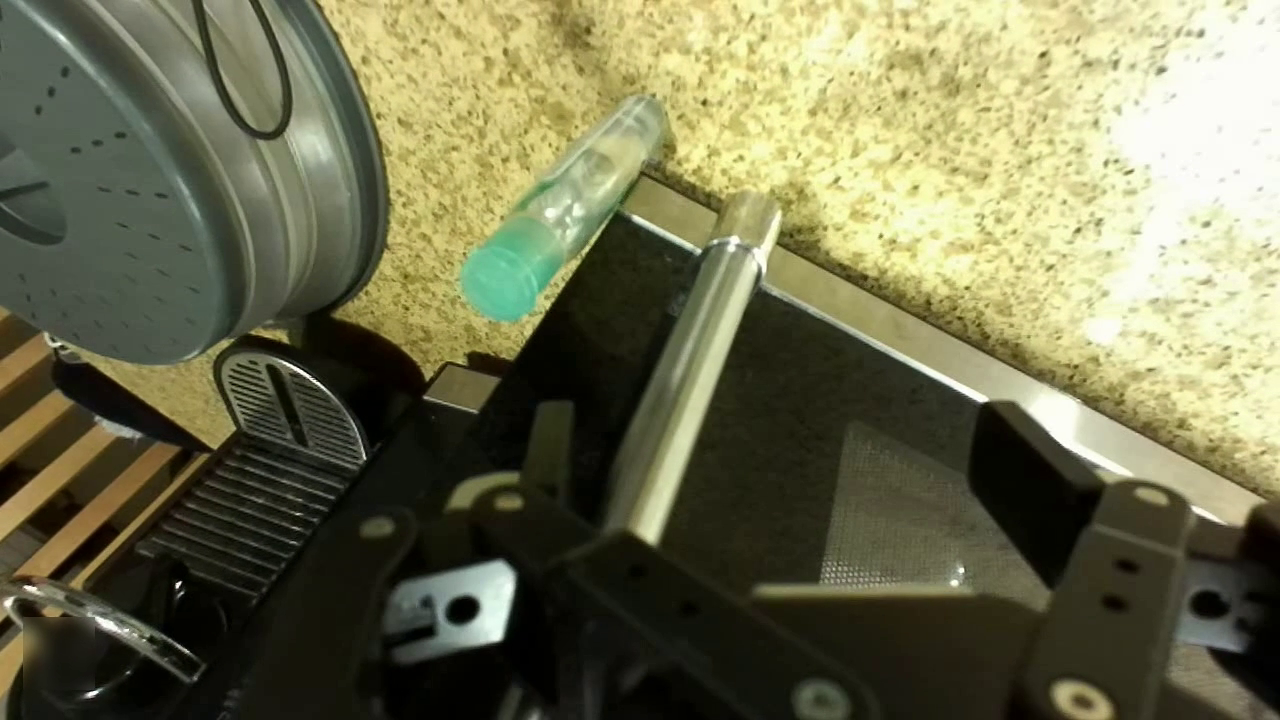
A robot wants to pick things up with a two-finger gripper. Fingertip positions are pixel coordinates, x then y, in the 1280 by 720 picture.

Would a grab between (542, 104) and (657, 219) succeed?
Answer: No

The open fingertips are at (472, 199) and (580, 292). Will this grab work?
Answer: Yes

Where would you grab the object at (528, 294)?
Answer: [[497, 171], [587, 287]]

